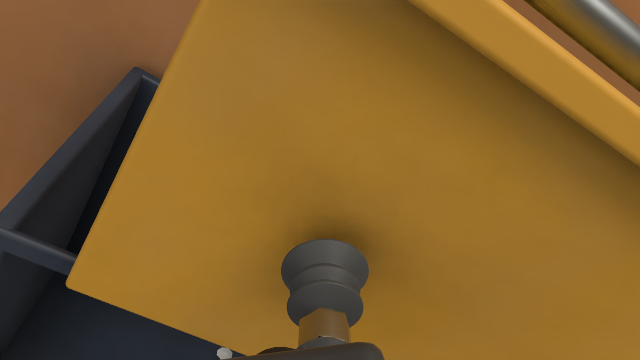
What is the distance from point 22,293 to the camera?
0.835ft

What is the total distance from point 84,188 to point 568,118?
259mm

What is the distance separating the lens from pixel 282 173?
0.419 feet

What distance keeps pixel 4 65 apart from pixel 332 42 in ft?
0.86

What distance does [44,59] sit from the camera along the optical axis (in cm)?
27.9

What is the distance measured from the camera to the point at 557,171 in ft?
0.42

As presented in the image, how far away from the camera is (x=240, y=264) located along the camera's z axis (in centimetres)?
14.7

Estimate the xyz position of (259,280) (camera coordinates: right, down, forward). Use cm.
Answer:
(-2.0, 3.2, 15.1)

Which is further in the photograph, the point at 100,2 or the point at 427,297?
the point at 100,2

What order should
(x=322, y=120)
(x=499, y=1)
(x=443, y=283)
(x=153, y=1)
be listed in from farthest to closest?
(x=153, y=1) → (x=443, y=283) → (x=322, y=120) → (x=499, y=1)

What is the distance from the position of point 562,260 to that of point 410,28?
0.296 ft

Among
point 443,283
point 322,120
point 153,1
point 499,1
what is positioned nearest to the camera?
point 499,1

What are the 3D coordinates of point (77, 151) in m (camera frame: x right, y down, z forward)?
(-0.105, -0.012, 0.203)

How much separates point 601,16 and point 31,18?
0.28 metres

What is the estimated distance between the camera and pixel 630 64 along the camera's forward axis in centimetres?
16.4

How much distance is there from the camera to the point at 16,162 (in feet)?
1.05

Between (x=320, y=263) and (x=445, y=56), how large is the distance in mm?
61

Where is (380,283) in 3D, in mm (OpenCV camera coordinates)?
(20, 34, 152)

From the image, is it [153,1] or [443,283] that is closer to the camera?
[443,283]

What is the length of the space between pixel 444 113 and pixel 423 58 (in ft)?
0.05

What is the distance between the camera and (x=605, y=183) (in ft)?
0.42

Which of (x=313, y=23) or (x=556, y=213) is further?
(x=556, y=213)

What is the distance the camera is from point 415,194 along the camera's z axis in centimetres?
13.1
